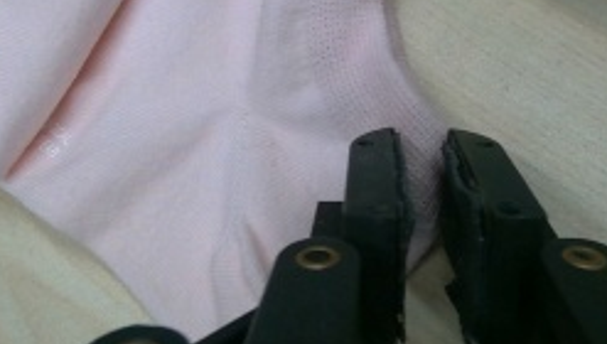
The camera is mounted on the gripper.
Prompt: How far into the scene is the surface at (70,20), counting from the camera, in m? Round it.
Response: 0.13 m

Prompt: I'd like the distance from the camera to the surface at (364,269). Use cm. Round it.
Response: 7 cm

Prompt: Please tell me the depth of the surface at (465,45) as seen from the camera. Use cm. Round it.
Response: 12 cm

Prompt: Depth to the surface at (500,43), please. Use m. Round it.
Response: 0.12 m

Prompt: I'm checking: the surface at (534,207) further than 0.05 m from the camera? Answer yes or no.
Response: yes

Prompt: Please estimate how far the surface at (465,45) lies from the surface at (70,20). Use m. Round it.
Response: 0.09 m

